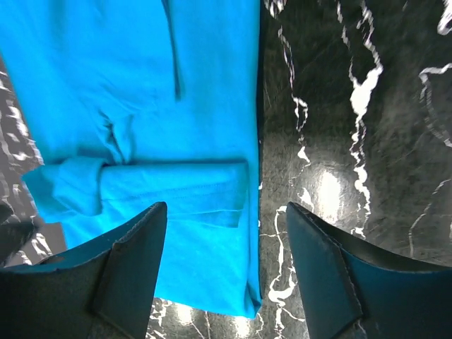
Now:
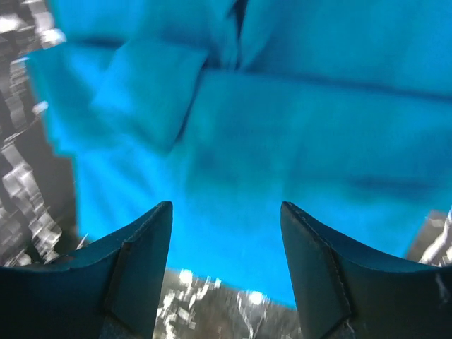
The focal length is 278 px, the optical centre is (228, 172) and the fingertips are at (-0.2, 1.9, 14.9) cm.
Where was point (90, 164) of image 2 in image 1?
[69, 225]
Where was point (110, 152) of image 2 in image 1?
[75, 217]
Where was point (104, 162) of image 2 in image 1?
[74, 223]
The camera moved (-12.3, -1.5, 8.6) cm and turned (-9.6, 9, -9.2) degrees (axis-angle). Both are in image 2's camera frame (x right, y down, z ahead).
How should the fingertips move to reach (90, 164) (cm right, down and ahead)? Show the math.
In image 1: (69, 225)
Lens distortion: small
With the camera's turn undone = (69, 225) rotated by (9.6, -9, 9.2) degrees = (4, 149)
Disparity in x = 4 - 90 = -86 px
Pixels from centre = 4 - 228 = -224 px
Depth = (focal length · move right - pixels from centre · move ahead) / disparity = (278 · (-12.3) - (-224) · 8.6) / (-86) = (-3419.4 - (-1926.4)) / (-86) = -1493 / (-86) = 17.4 cm
Right of the camera = (x - centre x) · depth / focal length = (90 - 228) · 17.4 / 278 = -8.6 cm
Down from the camera = (y - centre y) · depth / focal length = (164 - 172) · 17.4 / 278 = -0.5 cm
From the fingertips = (right, down, depth) - fingertips = (-8.6, -0.5, 17.4) - (-0.2, 1.9, 14.9) = (-8.4, -2.4, 2.5) cm
Between the fingers? no
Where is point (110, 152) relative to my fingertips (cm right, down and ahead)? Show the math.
In image 1: (75, 217)
Lens distortion: small
With the camera's turn undone = (75, 217) rotated by (9.6, -9, 9.2) degrees = (11, 141)
Disparity in x = 11 - 110 = -99 px
Pixels from centre = 11 - 228 = -217 px
Depth = (focal length · move right - pixels from centre · move ahead) / disparity = (278 · (-12.3) - (-217) · 8.6) / (-99) = (-3419.4 - (-1866.2)) / (-99) = -1553.2 / (-99) = 15.7 cm
Right of the camera = (x - centre x) · depth / focal length = (110 - 228) · 15.7 / 278 = -6.7 cm
Down from the camera = (y - centre y) · depth / focal length = (152 - 172) · 15.7 / 278 = -1.1 cm
From the fingertips = (right, down, depth) - fingertips = (-6.7, -1.1, 15.7) - (-0.2, 1.9, 14.9) = (-6.5, -3.0, 0.8) cm
Between the fingers? no
